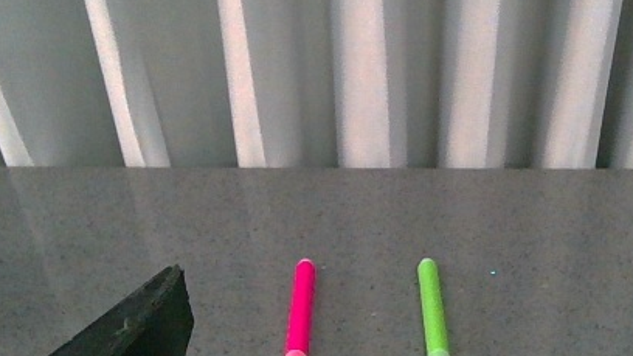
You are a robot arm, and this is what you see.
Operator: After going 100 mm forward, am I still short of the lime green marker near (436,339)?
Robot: Yep.
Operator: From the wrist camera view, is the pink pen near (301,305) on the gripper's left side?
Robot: Yep.
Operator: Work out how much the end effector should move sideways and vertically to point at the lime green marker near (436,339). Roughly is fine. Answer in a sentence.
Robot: Along its own axes, the gripper should go toward the lime green marker near (436,339) by 28 mm right and 265 mm down.
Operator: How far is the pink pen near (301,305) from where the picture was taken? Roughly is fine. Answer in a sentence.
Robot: The camera depth at the pink pen near (301,305) is 465 mm.
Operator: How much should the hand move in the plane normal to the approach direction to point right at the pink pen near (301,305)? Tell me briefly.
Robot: Go 71 mm left and 265 mm down.
